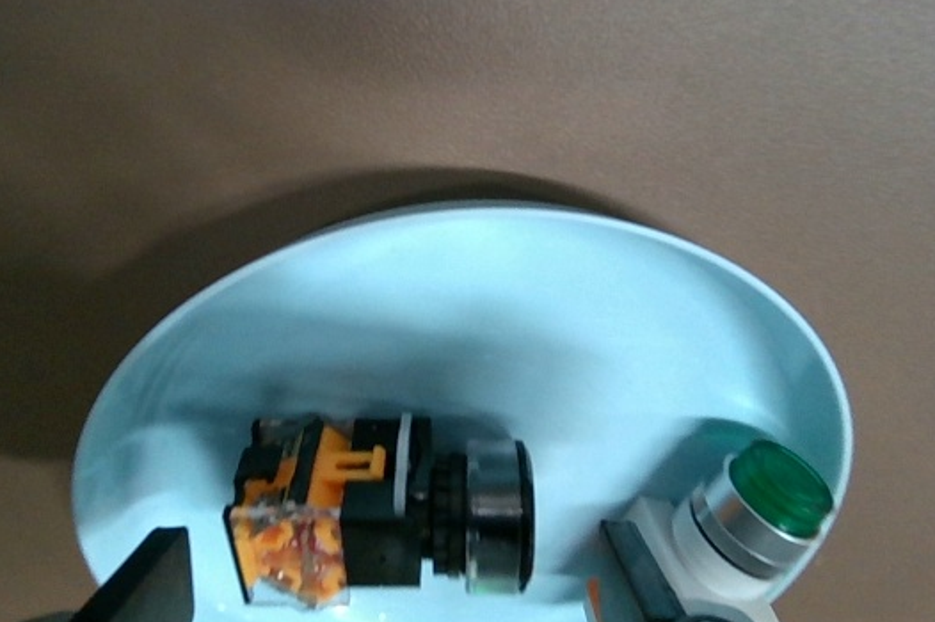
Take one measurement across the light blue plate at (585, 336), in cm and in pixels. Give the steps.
Actual size ≈ 17.4 cm
Opposite edges: (79, 450), (850, 450)
Size in pixels = 850 - 79 = 771 px
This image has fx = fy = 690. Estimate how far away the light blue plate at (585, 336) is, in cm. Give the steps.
Depth = focal length · actual size / size in pixels = 690 · 17.4 / 771 = 15.6 cm
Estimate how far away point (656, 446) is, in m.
0.181
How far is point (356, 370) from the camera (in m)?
0.160
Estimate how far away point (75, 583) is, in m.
0.198
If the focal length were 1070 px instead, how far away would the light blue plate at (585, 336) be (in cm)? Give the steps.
Depth = focal length · actual size / size in pixels = 1070 · 17.4 / 771 = 24.1 cm
